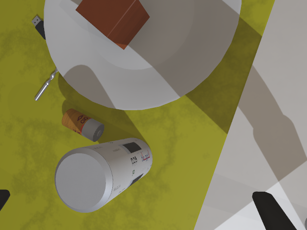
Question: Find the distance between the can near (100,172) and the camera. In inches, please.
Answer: It's about 8 inches away.

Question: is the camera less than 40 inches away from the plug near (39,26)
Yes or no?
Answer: Yes

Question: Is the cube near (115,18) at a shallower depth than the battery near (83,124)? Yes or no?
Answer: Yes

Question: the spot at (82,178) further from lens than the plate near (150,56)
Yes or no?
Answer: No

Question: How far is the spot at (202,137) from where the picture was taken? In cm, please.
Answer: The spot at (202,137) sits about 31 centimeters away.

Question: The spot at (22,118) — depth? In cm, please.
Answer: It's 38 centimeters away.

